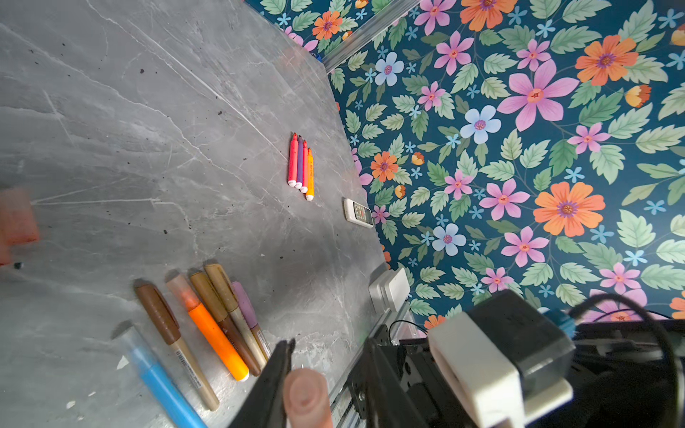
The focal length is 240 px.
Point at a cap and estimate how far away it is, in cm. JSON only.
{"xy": [151, 297], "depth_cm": 21.9}
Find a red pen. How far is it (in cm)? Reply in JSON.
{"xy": [293, 141], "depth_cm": 48.1}
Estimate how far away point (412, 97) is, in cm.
70.2
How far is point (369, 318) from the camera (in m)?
0.556
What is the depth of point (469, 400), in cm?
9.5
